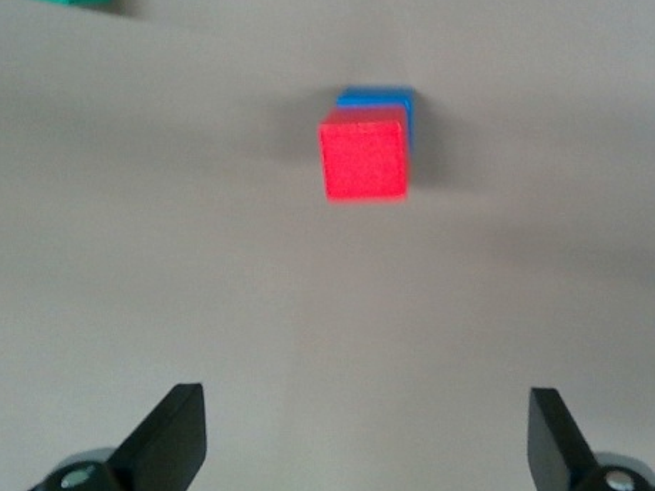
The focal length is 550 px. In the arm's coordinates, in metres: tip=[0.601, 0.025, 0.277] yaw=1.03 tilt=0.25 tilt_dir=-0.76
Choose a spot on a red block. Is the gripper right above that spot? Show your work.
Red block: at (363, 140)
Spot straight below the gripper: (404, 190)
Offset right in the picture ~ -0.024 m
Offset up in the picture ~ 0.032 m
Picture right, in the arm's axes = (cos(yaw), sin(yaw)) = (cos(1.03), sin(1.03)) = (0.515, 0.857)
Picture up, in the arm's axes = (-sin(yaw), cos(yaw)) = (-0.857, 0.515)
Move = offset right * picture right + offset up * picture up = -0.024 * (0.515, 0.857) + 0.032 * (-0.857, 0.515) = (-0.040, -0.004) m
New position = tip + move = (0.601, 0.025) + (-0.040, -0.004) = (0.561, 0.021) m
Distance to move = sqrt((-0.040)**2 + (-0.004)**2) = 0.040 m
Lined up (within 0.02 m)? 0.040 >= 0.02, so no
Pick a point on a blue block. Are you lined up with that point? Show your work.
Blue block: at (356, 97)
Spot straight below the gripper: (404, 190)
Offset right in the picture ~ -0.036 m
Offset up in the picture ~ 0.046 m
Picture right, in the arm's axes = (cos(yaw), sin(yaw)) = (cos(1.03), sin(1.03)) = (0.515, 0.857)
Picture up, in the arm's axes = (-sin(yaw), cos(yaw)) = (-0.857, 0.515)
Move = offset right * picture right + offset up * picture up = -0.036 * (0.515, 0.857) + 0.046 * (-0.857, 0.515) = (-0.058, -0.007) m
New position = tip + move = (0.601, 0.025) + (-0.058, -0.007) = (0.543, 0.018) m
Distance to move = sqrt((-0.058)**2 + (-0.007)**2) = 0.058 m
Lined up (within 0.02 m)? 0.058 >= 0.02, so no
